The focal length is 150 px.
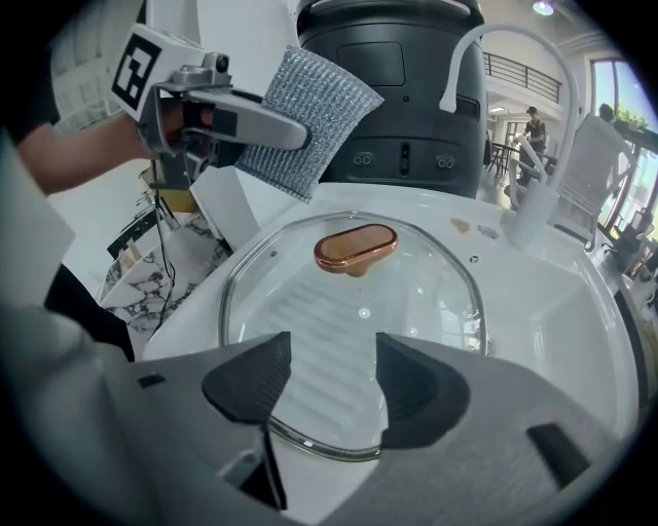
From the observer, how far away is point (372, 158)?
37.4 centimetres

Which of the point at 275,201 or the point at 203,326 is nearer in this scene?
the point at 203,326

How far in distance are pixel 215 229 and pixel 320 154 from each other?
0.47 metres

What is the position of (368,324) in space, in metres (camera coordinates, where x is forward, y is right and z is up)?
(0.178, 0.043, -0.082)

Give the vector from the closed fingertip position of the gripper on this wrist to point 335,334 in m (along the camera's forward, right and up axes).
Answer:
(0.063, 0.009, -0.037)

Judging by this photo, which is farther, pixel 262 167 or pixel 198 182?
pixel 198 182

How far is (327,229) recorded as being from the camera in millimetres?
267

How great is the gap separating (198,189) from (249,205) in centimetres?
21.7

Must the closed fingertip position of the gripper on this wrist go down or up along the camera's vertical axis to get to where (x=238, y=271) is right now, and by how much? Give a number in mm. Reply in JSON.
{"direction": "up", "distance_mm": 34}

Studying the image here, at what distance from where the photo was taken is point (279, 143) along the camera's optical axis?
0.335 feet

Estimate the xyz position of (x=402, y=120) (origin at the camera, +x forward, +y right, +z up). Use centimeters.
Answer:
(28.8, 16.9, 33.7)

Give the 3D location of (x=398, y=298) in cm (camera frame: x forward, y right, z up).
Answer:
(19.8, 8.8, -5.6)

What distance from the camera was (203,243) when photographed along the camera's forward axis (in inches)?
16.85

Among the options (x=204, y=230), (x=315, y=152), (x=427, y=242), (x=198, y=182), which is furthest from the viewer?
(x=204, y=230)

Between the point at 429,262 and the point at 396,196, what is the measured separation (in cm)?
14.9

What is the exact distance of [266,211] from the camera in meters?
0.29

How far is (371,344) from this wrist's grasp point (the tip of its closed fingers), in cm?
8.4

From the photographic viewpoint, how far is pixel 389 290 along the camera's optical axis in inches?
8.25

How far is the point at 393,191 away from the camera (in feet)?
0.97

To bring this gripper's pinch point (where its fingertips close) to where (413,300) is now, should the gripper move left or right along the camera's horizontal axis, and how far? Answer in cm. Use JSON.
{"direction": "right", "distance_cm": 11.4}

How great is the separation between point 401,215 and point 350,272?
197 millimetres

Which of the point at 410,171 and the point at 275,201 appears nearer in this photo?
the point at 275,201

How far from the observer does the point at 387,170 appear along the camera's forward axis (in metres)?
0.38

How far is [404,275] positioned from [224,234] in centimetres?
45.6

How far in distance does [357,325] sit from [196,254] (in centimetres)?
54.7

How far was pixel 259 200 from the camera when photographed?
0.26 meters

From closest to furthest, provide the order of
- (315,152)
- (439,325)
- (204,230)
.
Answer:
(315,152)
(439,325)
(204,230)
